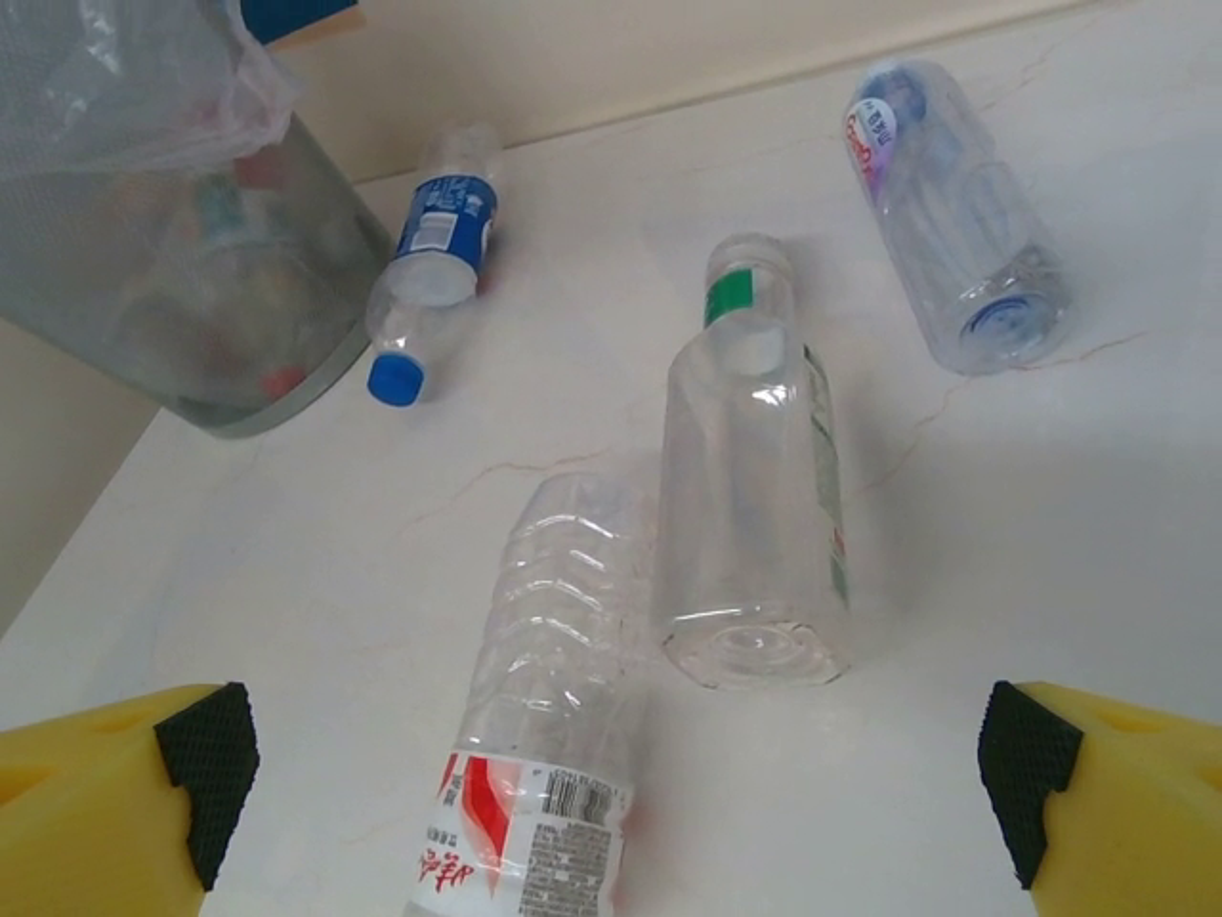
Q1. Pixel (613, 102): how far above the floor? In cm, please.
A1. 0.0 cm

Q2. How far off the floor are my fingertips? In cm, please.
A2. 18.6 cm

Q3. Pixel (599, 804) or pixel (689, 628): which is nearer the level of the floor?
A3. pixel (599, 804)

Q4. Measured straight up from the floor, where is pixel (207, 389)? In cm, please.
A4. 5.1 cm

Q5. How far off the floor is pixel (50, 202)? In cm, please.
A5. 19.1 cm

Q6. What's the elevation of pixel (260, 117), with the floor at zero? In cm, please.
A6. 15.1 cm

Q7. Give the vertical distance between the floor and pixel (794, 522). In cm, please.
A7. 5.8 cm

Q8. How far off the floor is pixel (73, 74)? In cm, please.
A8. 22.4 cm

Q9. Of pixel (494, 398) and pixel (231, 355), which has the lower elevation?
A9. pixel (494, 398)

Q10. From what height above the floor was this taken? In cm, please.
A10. 27.3 cm

